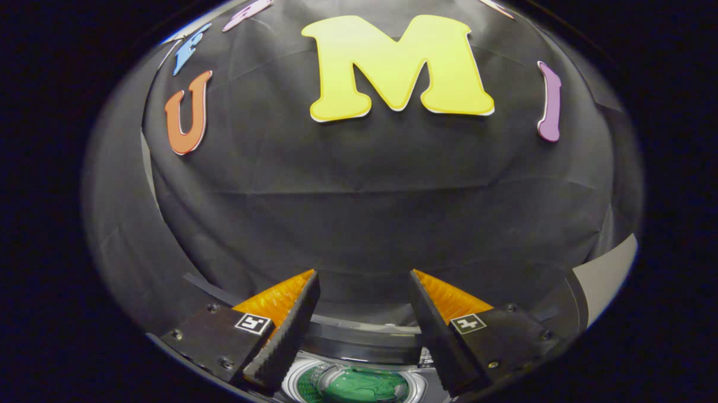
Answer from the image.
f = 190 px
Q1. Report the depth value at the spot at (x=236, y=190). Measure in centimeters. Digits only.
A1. 42.0

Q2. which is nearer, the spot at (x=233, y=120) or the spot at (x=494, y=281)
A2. spot at (x=233, y=120)

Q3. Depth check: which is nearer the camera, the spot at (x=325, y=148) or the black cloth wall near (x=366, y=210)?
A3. spot at (x=325, y=148)

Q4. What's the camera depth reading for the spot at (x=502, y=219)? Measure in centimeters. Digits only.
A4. 35.9

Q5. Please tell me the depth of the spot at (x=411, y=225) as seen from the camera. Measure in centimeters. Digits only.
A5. 39.2

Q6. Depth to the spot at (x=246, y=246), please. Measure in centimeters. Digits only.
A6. 51.3

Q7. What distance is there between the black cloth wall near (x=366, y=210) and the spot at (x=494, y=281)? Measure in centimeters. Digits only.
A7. 43.8

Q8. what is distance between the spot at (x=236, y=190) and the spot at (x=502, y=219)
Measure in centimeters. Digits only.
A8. 66.7

